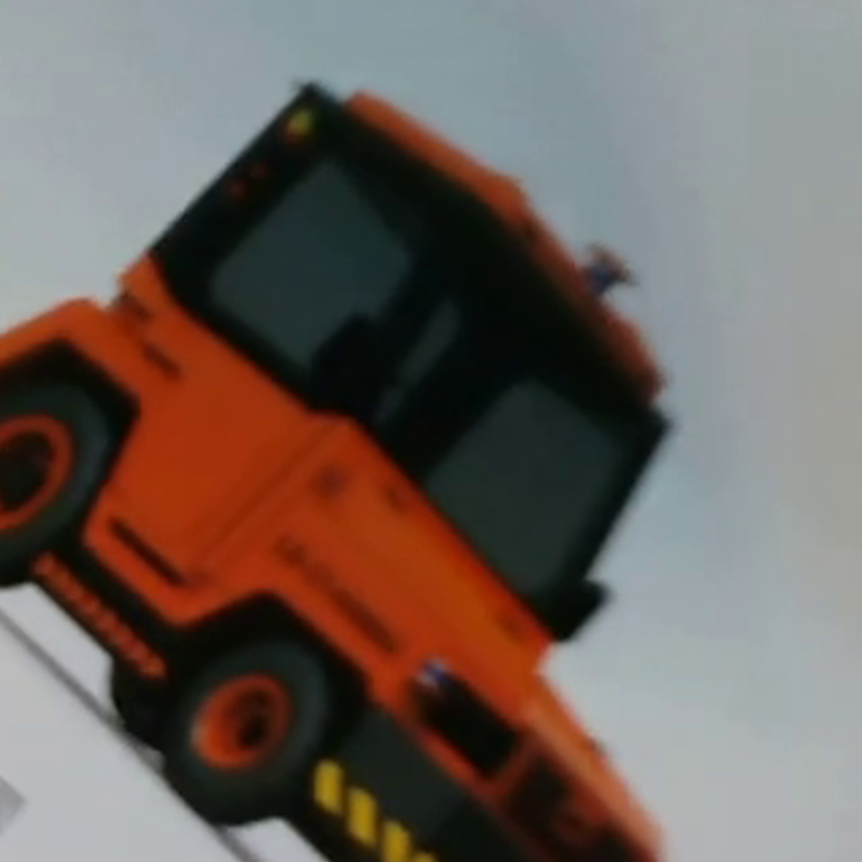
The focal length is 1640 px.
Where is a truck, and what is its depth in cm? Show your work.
Pixel: (323, 467)
Opposite edges: (166, 777), (621, 316)
Size in the image = √((621 - 166)² + (777 - 316)²) = 648 px
True size ≈ 6.7 cm
Depth = focal length × true size / size in the image = 1640 × 6.7 / 648 = 17.0 cm
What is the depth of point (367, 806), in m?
0.169
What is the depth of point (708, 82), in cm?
16.8
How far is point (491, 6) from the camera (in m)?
0.169
